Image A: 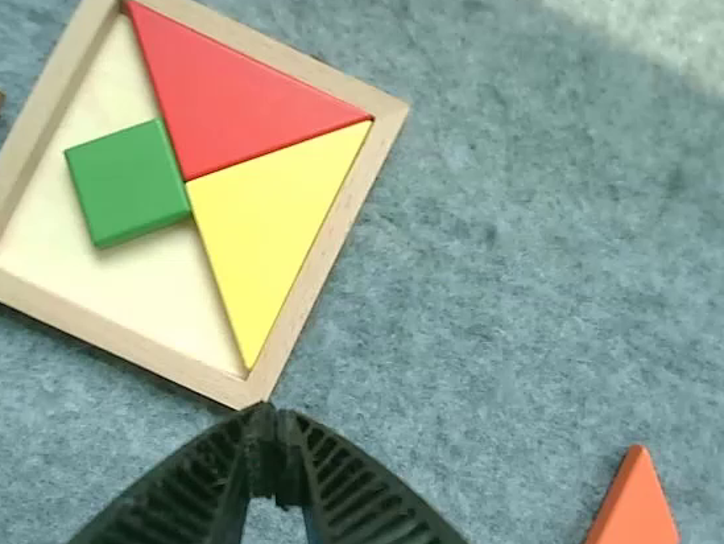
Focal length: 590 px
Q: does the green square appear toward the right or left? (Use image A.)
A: left
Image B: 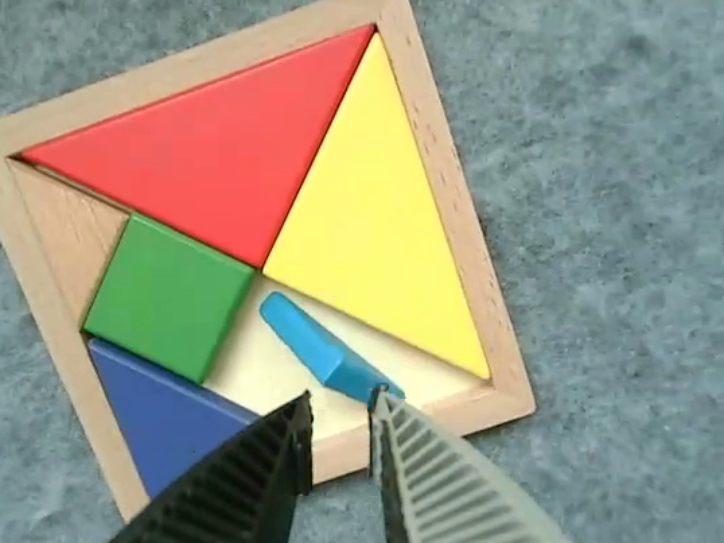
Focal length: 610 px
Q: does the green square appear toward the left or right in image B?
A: left
